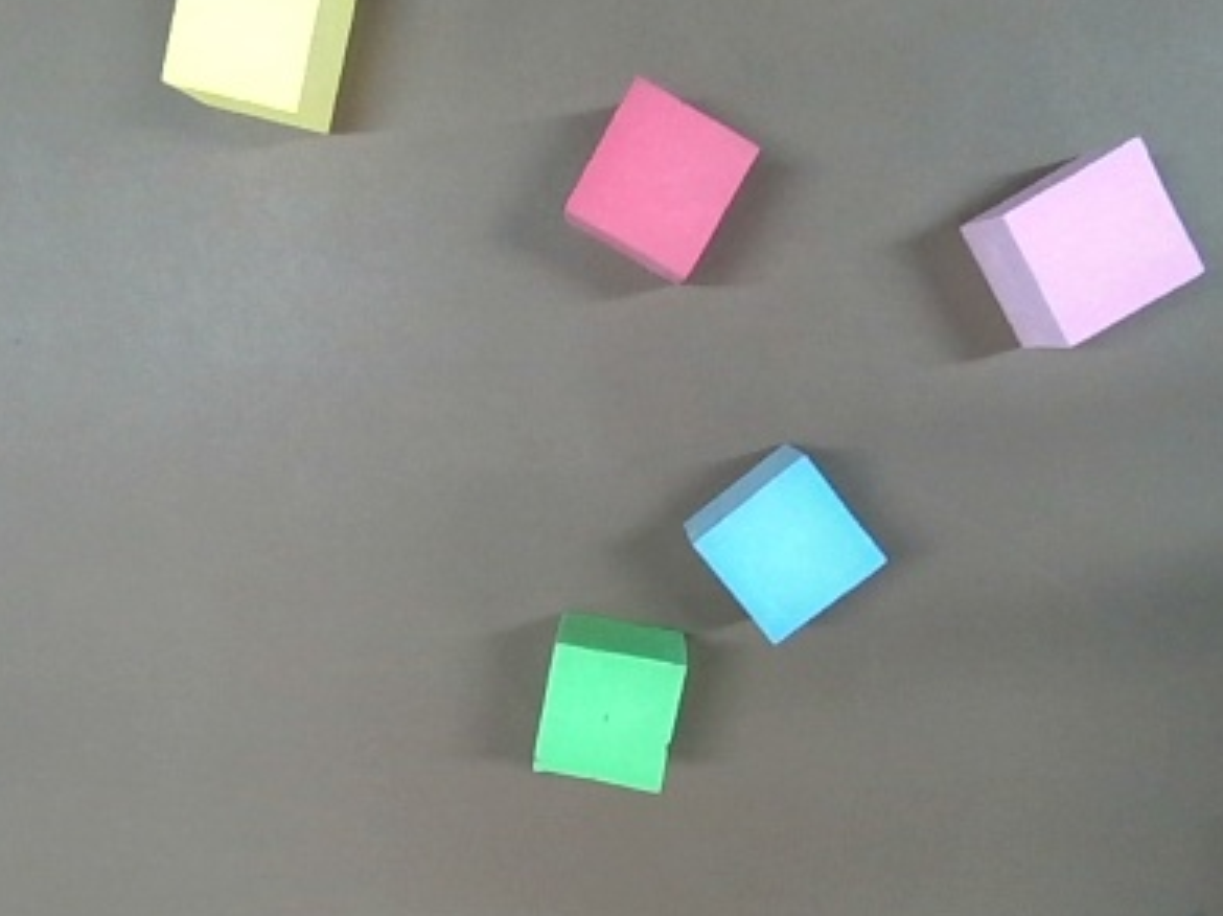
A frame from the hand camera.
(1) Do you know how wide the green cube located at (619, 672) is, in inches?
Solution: 2.3 inches or so.
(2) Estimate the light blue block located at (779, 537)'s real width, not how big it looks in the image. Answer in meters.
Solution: Just about 0.061 meters.
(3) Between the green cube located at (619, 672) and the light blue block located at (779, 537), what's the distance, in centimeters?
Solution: Roughly 9.1 centimeters.
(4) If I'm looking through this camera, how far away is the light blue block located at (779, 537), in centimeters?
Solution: About 52.5 centimeters.
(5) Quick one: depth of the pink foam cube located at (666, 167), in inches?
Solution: Somewhere near 19.6 inches.
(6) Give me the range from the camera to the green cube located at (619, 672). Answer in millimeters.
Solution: It's 543 millimeters away.
